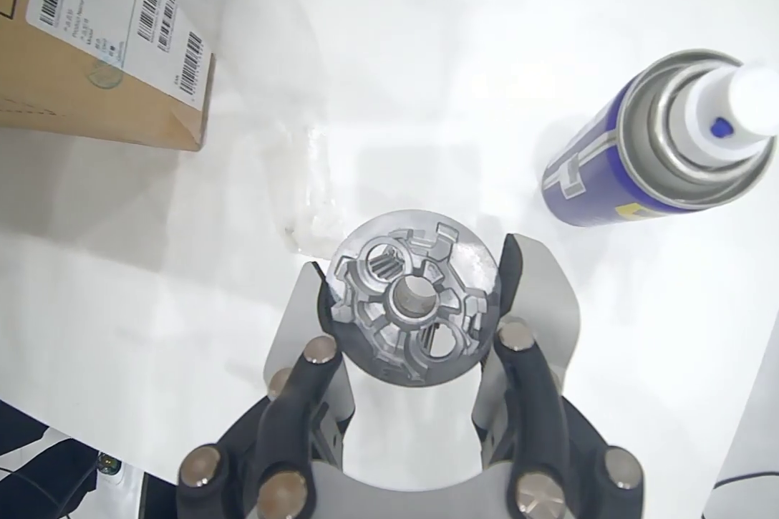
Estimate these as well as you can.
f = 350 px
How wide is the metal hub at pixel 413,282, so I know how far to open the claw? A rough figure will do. About 5 cm
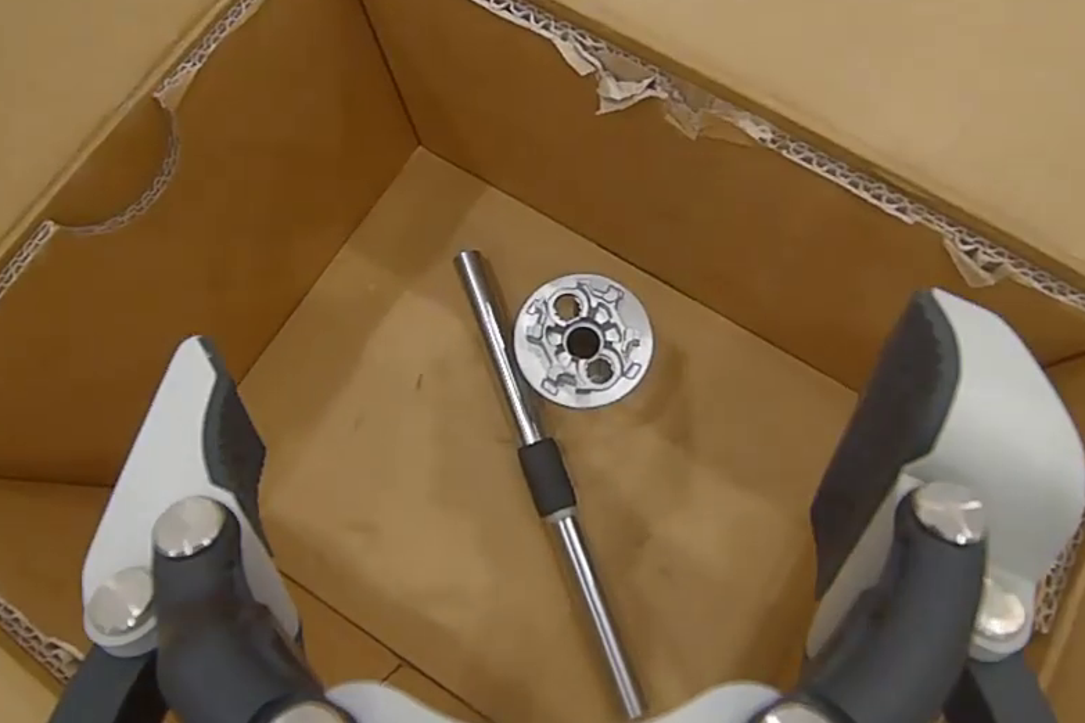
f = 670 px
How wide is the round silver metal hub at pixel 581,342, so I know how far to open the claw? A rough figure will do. About 6 cm
